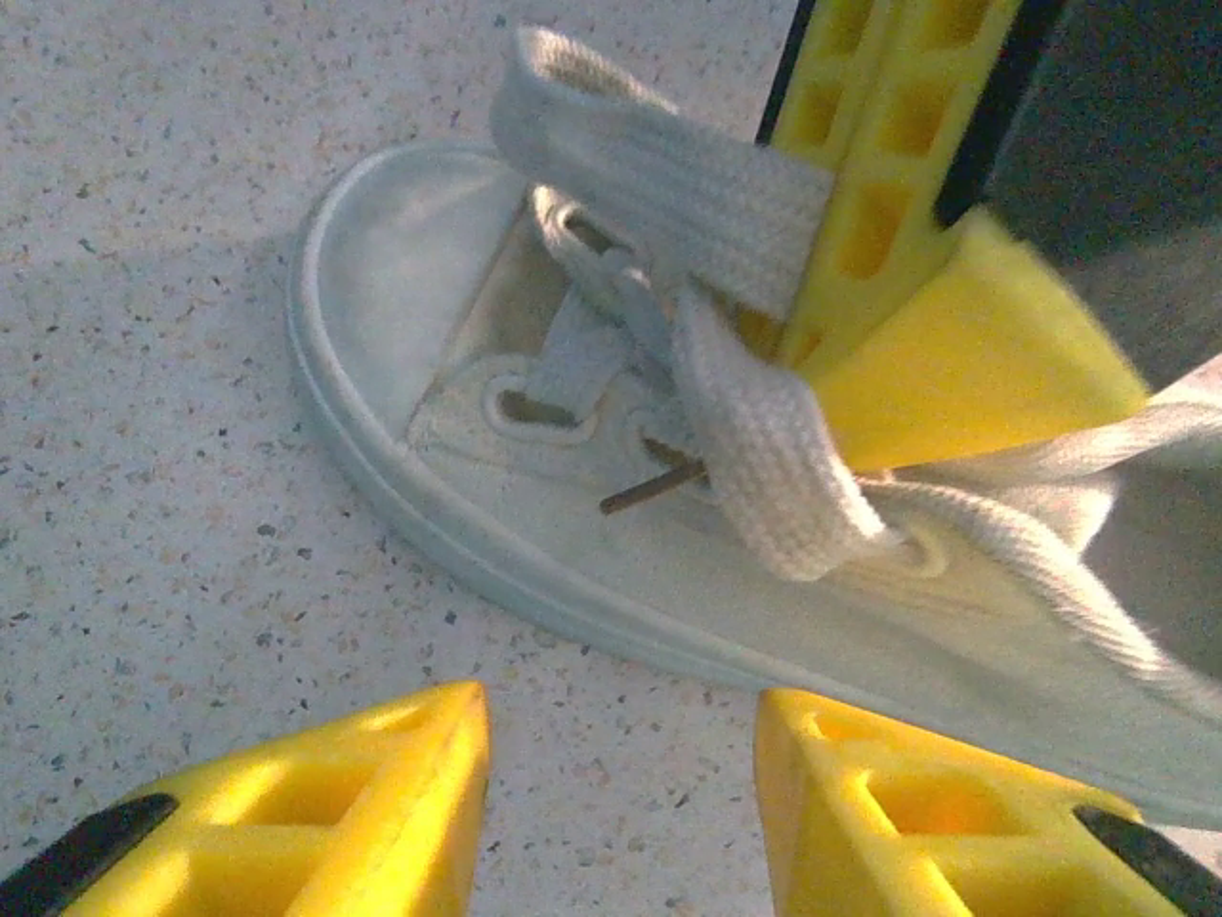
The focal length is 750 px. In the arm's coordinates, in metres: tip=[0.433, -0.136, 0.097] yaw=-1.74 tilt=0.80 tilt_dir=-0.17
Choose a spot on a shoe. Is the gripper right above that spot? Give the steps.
Shoe: at (520, 348)
Spot straight below the gripper: (626, 719)
Error right in the picture ~ -0.020 m
Error up in the picture ~ 0.069 m
Picture right, in the arm's axes = (cos(yaw), sin(yaw)) = (cos(-1.74), sin(-1.74)) = (-0.168, -0.986)
Picture up, in the arm's axes = (-sin(yaw), cos(yaw)) = (0.986, -0.168)
Move = error right * picture right + error up * picture up = -0.020 * (-0.168, -0.986) + 0.069 * (0.986, -0.168) = (0.071, 0.008) m
Target = tip + move = (0.433, -0.136) + (0.071, 0.008) = (0.504, -0.128) m
Distance to move = sqrt(0.071**2 + 0.008**2) = 0.071 m
Lined up (within 0.02 m)? 0.071 >= 0.02, so no
